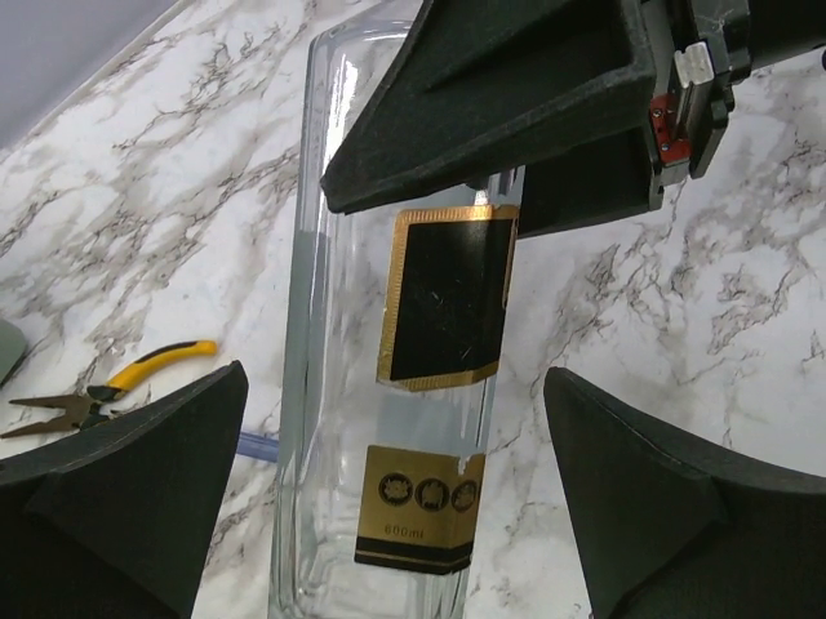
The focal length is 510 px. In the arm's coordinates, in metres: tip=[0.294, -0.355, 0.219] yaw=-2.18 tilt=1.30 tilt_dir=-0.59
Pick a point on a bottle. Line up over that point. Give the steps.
Bottle: pixel (400, 284)
Spot straight below the gripper: (394, 379)
Error right in the image ≈ 0.004 m
Error up in the image ≈ 0.022 m
Image right, in the arm's axes = (cos(yaw), sin(yaw)) = (cos(-2.18), sin(-2.18)) = (-0.572, -0.820)
Image up, in the arm's axes = (-sin(yaw), cos(yaw)) = (0.820, -0.572)
Move = error right × image right + error up × image up = 0.004 × (-0.572, -0.820) + 0.022 × (0.820, -0.572) = (0.016, -0.016) m
New position = tip + move = (0.294, -0.355) + (0.016, -0.016) = (0.310, -0.371) m
Distance to move = √(0.016² + (-0.016)²) = 0.023 m
Lined up to begin with (within 0.02 m)? 0.023 ≥ 0.02, so no
